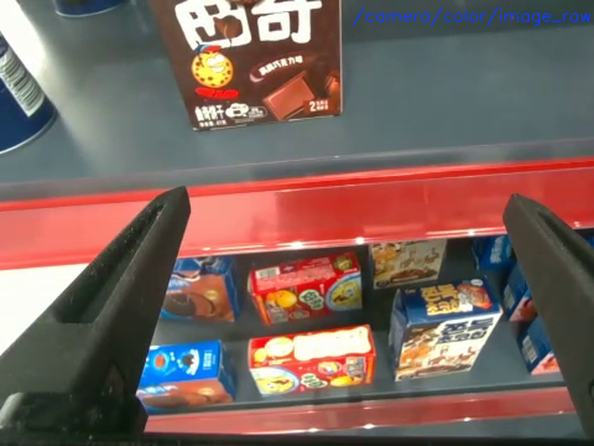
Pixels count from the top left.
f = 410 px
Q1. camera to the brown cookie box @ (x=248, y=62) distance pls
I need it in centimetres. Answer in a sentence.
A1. It's 22.3cm away.

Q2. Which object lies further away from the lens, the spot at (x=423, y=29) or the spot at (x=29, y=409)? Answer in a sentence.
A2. The spot at (x=423, y=29) sits farther back.

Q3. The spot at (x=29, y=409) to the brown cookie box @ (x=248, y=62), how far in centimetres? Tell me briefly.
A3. Around 19.7cm, point to point.

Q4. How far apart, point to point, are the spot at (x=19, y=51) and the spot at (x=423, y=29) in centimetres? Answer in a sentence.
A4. That's roughly 32.9cm.

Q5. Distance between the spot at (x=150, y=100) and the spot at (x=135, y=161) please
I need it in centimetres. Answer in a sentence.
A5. I get 6.2cm.

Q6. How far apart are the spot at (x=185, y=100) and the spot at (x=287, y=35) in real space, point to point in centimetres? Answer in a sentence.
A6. It's about 7.1cm.

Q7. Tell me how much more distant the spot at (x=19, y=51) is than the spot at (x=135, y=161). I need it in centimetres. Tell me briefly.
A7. About 10.1cm further away.

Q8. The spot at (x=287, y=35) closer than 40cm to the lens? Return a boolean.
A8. true

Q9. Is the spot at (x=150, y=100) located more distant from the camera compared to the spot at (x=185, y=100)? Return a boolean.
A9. true

